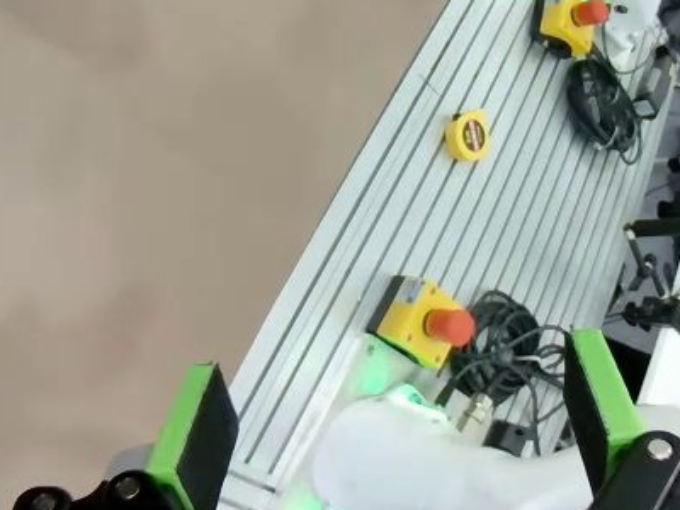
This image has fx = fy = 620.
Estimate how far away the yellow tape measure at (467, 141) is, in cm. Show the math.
Real size ≈ 6.0 cm
Edge pixels: (467, 111), (467, 160)
Size in pixels = 160 - 111 = 49 px
Depth = focal length * real size / size in pixels = 620 * 6.0 / 49 = 75.9 cm
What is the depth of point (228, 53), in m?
0.424
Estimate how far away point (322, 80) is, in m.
0.472
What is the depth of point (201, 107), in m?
0.409
